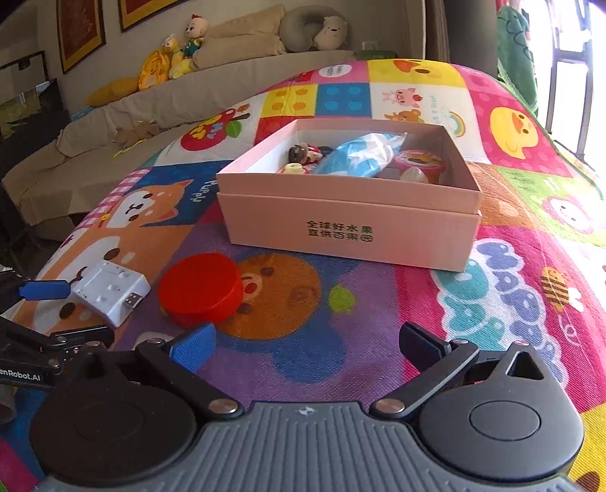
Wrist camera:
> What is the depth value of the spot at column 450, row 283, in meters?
0.188 meters
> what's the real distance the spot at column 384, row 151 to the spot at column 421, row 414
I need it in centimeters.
26.7 centimeters
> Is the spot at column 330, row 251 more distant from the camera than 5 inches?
yep
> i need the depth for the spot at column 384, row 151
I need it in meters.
0.270 meters
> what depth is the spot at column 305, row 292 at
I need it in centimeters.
19.7 centimeters
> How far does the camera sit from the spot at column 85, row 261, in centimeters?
25.9 centimeters
